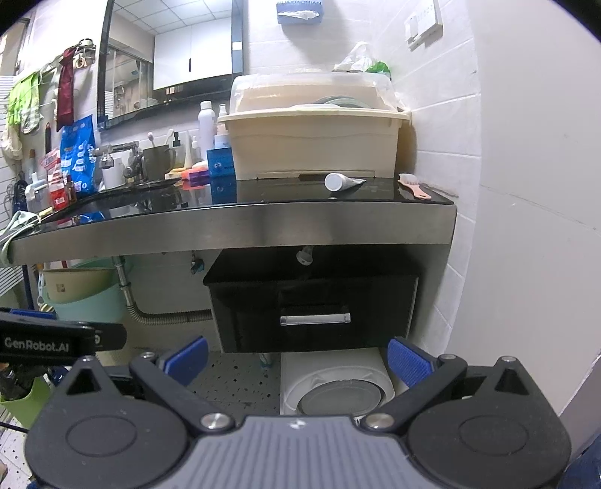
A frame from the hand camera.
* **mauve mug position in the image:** Not in this picture.
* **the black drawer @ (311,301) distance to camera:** 58.6 cm.
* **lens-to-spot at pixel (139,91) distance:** 75.3 cm.
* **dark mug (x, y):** (155,161)
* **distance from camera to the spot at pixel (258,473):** 4.0 cm.
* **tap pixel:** (129,146)
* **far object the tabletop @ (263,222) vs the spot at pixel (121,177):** The spot at pixel (121,177).
